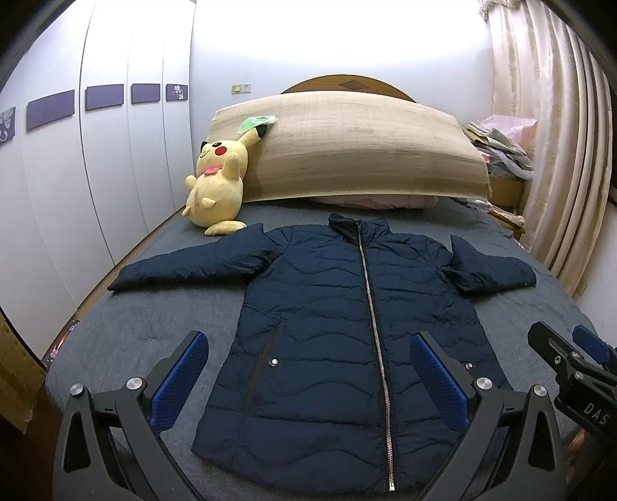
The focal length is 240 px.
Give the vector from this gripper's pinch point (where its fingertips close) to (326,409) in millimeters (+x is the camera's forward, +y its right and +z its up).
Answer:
(117, 24, -143)

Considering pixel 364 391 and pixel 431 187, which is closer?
pixel 364 391

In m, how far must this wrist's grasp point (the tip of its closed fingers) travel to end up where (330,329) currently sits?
0.25

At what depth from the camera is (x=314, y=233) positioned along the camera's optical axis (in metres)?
0.62

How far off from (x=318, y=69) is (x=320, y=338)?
195.1cm

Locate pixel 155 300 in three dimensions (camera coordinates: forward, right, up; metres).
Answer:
(0.419, -0.317, -0.076)

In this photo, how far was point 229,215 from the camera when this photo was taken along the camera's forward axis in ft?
2.19

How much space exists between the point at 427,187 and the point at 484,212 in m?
0.56

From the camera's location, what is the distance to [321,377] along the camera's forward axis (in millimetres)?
289

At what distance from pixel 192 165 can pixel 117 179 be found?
0.94 metres

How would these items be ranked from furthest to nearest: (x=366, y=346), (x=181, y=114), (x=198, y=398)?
(x=181, y=114)
(x=366, y=346)
(x=198, y=398)

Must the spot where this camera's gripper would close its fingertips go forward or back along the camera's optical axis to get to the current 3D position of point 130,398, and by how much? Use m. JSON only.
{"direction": "back", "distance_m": 0.075}

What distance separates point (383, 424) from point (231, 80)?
2237 mm

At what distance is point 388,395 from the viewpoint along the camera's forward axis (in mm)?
260

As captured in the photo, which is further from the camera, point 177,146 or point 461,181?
point 177,146

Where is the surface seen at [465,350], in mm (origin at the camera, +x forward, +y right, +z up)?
(308, 266, -146)

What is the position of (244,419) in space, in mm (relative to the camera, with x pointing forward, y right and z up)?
(234, -75, -189)

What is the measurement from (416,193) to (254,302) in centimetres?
68.1

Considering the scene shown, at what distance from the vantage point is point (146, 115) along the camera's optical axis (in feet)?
3.47

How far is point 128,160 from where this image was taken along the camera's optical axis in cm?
103.9

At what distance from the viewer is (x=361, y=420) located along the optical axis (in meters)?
0.23

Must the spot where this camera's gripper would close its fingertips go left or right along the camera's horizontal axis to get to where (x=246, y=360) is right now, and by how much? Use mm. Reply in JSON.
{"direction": "left", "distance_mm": 86}

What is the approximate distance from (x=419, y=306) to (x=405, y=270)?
0.12 m

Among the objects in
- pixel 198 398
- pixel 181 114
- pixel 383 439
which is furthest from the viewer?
pixel 181 114

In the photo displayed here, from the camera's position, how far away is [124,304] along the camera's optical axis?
39.7cm

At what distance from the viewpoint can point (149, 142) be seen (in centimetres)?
118.0
